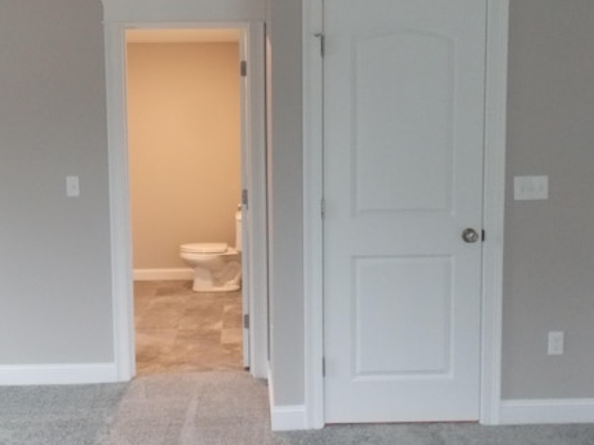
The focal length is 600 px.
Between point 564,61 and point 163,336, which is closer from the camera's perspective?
point 564,61

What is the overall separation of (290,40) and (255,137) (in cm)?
76

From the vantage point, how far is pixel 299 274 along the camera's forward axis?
2762 mm

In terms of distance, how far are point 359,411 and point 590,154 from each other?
5.22 feet

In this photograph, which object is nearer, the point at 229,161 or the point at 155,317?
the point at 155,317

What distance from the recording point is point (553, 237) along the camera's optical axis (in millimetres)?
2911

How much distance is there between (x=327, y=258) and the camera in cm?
278

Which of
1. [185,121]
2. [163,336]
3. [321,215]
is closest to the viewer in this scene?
[321,215]

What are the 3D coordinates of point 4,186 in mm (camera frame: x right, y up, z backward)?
(-1582, 193, -3156)

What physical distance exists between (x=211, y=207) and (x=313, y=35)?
3381mm

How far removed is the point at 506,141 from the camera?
2.80m

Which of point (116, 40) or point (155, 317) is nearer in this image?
point (116, 40)

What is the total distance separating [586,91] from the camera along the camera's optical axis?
2832 millimetres

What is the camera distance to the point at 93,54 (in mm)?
3117

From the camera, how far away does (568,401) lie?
9.88 feet

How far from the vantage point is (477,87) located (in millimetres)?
2730

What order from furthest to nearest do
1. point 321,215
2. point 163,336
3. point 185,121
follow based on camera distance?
point 185,121 → point 163,336 → point 321,215

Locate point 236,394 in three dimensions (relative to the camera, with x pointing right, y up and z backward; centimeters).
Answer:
(-32, -91, -322)

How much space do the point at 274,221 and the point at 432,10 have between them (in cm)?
115

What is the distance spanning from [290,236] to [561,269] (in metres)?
1.28

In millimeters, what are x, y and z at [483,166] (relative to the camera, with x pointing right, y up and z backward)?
(831, 257, -2785)

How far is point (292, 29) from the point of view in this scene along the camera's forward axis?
261cm

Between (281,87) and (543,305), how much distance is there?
159 centimetres
